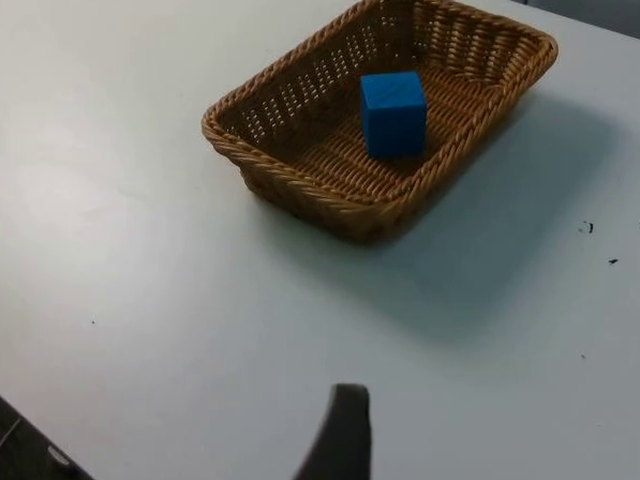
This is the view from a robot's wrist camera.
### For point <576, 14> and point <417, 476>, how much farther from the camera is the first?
40.0 centimetres

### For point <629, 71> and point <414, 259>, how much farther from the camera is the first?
15.7 centimetres

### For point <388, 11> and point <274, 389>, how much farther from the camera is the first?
22.5 centimetres

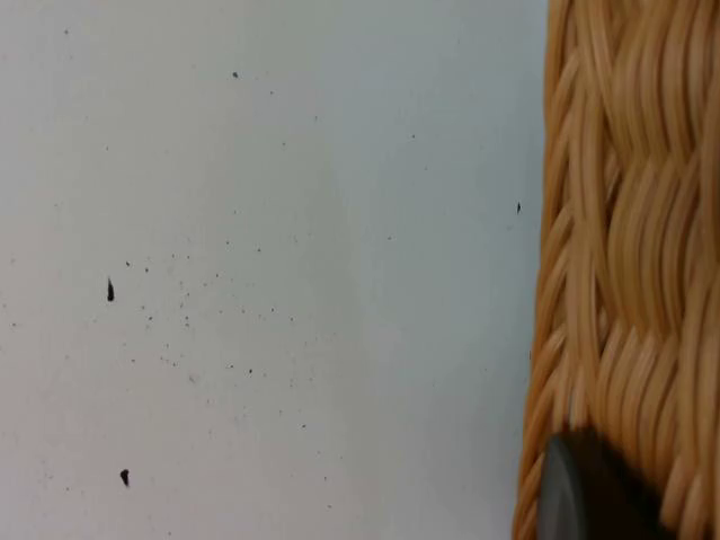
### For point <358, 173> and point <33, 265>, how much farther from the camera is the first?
4.8 centimetres

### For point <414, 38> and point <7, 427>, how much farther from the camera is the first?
6.1 centimetres

